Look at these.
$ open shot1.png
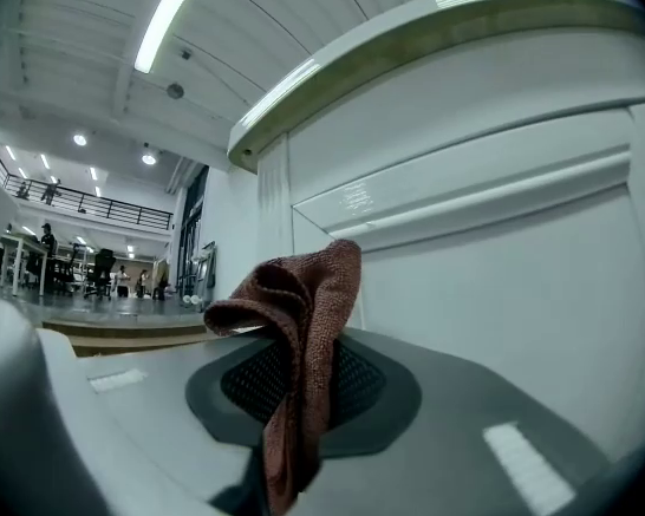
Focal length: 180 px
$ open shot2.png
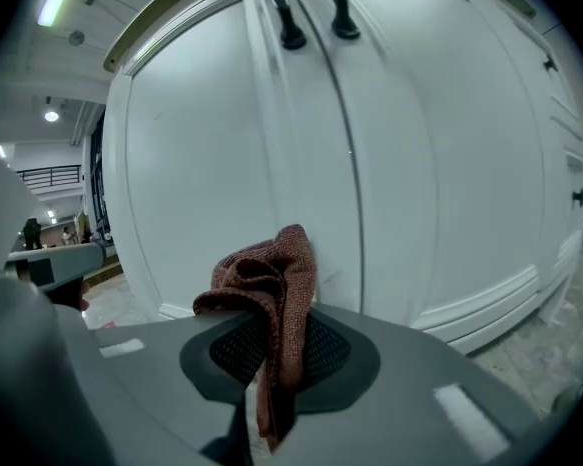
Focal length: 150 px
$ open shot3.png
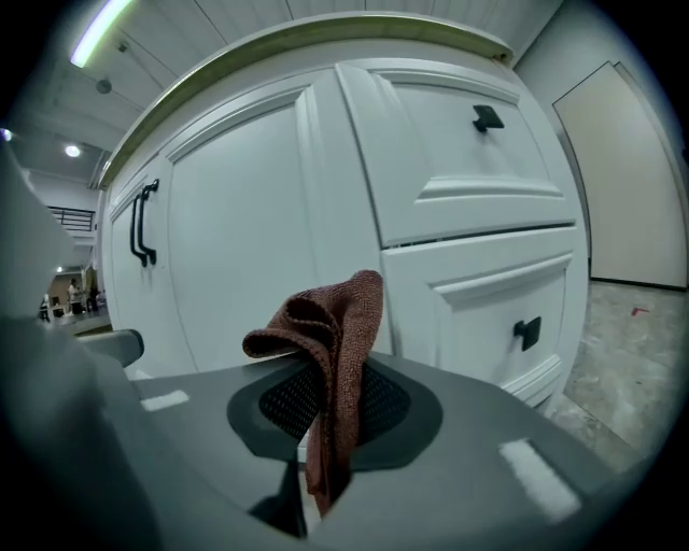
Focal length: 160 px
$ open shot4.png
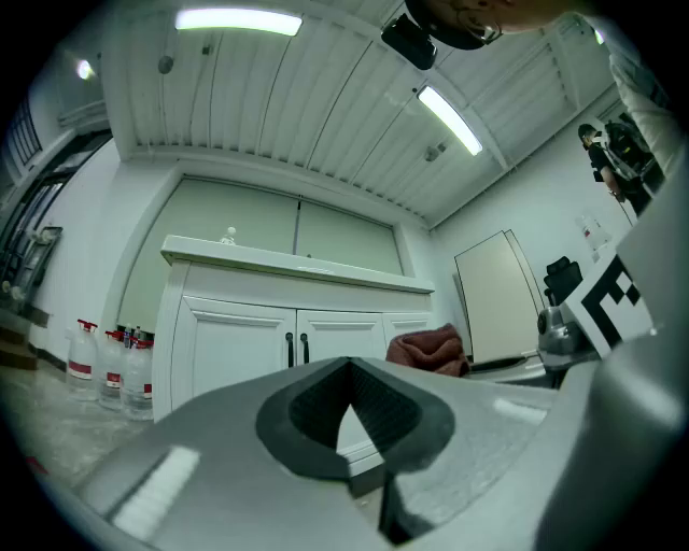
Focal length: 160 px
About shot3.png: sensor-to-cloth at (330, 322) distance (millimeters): 88
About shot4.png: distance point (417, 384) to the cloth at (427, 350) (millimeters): 48
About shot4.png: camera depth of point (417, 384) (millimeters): 66
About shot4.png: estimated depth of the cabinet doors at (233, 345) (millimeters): 319
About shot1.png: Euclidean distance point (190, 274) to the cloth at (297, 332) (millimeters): 4128
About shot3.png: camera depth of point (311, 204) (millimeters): 124
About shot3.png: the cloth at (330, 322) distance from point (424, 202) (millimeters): 110
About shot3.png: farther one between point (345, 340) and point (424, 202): point (424, 202)
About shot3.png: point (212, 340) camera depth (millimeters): 142
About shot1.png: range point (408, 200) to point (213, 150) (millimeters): 3478
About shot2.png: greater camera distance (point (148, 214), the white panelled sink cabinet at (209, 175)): point (148, 214)
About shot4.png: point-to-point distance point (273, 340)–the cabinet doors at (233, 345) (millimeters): 99
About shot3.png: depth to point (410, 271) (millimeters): 117
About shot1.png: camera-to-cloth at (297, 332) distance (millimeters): 87
